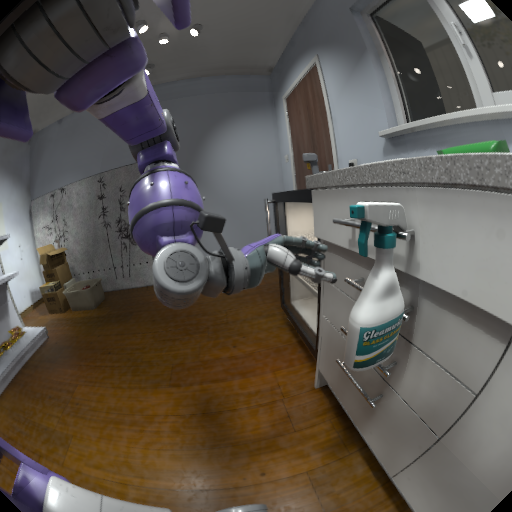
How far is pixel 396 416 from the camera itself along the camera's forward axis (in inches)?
12.23

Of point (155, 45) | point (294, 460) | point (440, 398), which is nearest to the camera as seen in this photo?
point (440, 398)

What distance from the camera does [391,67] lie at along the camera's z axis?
0.646 m

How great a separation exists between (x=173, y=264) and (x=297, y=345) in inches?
44.58

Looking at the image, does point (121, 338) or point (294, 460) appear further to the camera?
point (121, 338)

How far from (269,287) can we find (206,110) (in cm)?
222.0

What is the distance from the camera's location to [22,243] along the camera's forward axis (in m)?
1.592

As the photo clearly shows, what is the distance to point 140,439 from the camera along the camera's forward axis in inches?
21.79

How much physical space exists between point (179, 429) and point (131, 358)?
0.666 metres

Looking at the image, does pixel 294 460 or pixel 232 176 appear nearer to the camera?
pixel 294 460

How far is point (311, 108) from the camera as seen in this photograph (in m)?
1.453

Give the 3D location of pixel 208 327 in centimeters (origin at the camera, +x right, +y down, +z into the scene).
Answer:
(-34.6, 52.1, 144.0)

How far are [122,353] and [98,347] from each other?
0.273 m

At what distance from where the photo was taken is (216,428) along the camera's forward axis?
0.659 m

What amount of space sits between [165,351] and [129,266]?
4.911 ft

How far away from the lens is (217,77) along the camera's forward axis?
1.978 m

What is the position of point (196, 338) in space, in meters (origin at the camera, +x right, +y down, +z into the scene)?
(-0.406, 0.563, 1.315)

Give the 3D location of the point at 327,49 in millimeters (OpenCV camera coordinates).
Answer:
(527, -1522, 937)

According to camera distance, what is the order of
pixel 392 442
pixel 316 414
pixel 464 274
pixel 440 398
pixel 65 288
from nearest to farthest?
pixel 464 274
pixel 440 398
pixel 392 442
pixel 316 414
pixel 65 288

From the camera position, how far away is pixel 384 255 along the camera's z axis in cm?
24.6

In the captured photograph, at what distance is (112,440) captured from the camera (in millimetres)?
506

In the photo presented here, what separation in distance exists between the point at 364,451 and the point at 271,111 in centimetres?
314.5

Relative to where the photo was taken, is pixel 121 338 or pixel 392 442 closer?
pixel 392 442
